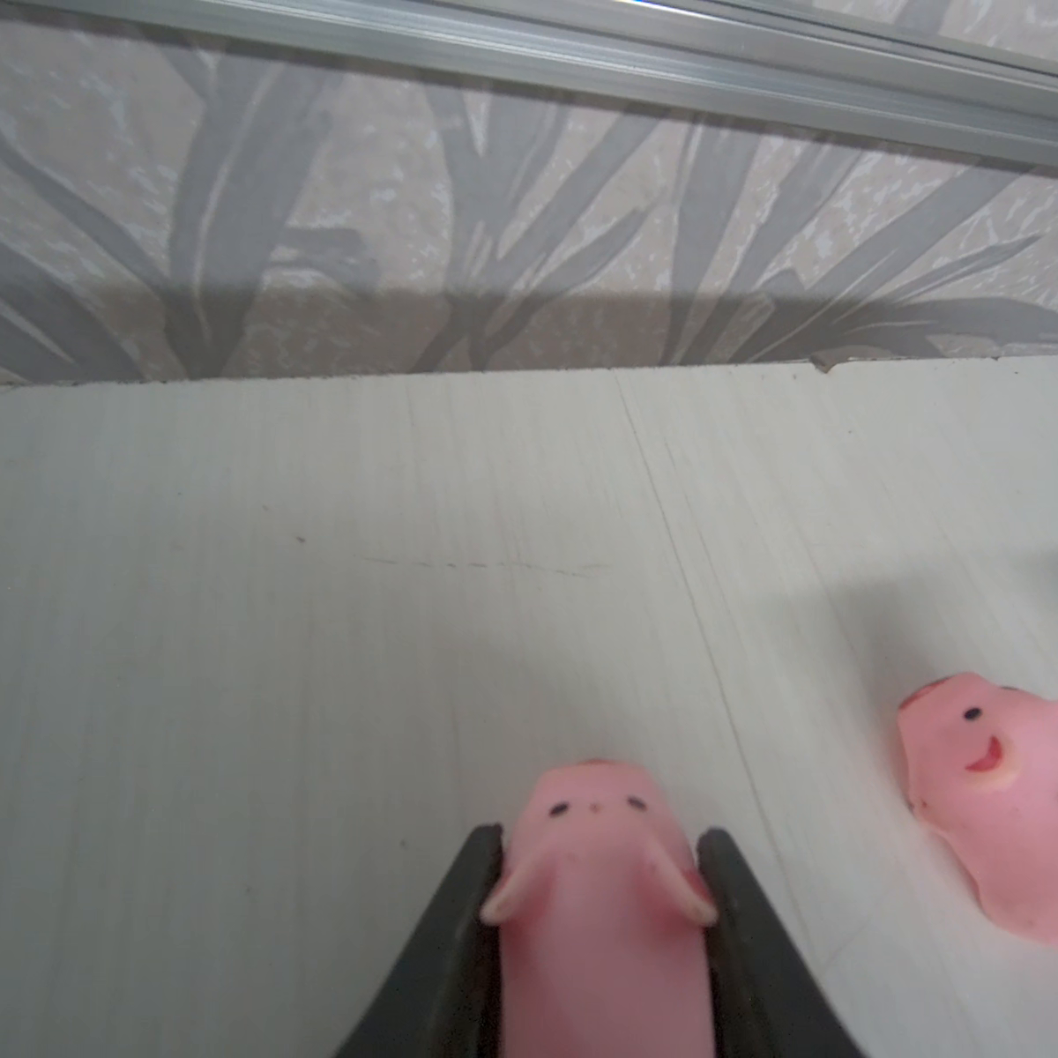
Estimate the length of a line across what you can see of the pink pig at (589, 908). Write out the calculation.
Physical span ≈ 3.1 cm
Edges: (480, 908), (718, 908)
Apparent span = 718 − 480 = 238 px
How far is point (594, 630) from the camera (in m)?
0.127
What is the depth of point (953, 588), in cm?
15.5
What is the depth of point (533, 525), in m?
0.137
